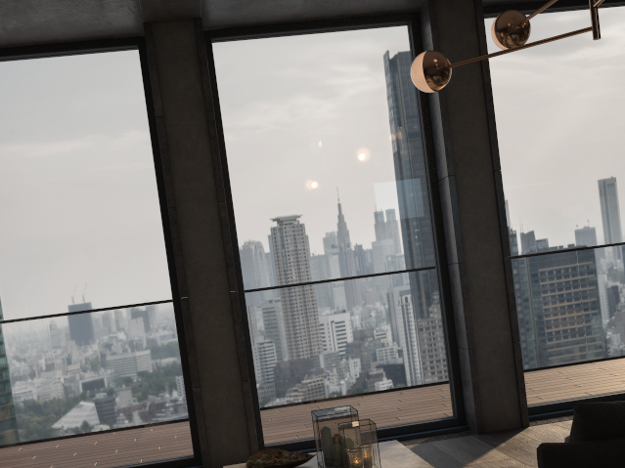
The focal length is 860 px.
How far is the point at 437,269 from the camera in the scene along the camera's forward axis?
6.26 meters

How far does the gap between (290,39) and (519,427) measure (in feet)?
10.4

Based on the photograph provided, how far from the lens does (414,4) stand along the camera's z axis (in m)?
6.16

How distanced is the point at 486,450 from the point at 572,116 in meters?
2.61

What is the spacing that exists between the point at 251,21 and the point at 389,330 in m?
2.34

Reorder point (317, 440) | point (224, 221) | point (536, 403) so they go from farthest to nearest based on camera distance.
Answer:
point (536, 403), point (224, 221), point (317, 440)

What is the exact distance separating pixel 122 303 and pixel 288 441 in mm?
1509

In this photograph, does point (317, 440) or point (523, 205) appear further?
point (523, 205)

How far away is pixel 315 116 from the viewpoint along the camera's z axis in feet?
20.4

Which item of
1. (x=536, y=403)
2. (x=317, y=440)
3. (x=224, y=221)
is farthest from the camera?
(x=536, y=403)

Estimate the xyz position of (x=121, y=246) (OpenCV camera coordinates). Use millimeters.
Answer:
(-1312, 91, 5974)

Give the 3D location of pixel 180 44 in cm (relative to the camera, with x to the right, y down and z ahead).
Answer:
(-87, -123, 586)

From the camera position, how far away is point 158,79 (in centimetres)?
582

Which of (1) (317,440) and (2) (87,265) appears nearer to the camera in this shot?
(1) (317,440)

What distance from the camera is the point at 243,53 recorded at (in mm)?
6178

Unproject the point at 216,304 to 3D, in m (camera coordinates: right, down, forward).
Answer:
(-0.64, 0.47, 5.76)

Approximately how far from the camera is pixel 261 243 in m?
6.10

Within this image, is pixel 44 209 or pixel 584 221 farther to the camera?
pixel 584 221

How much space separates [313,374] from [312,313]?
0.44 m

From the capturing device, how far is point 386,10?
6.22 metres

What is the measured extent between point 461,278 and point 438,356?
2.08 feet

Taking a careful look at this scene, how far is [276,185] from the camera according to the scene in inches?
242

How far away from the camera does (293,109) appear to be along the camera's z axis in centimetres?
620
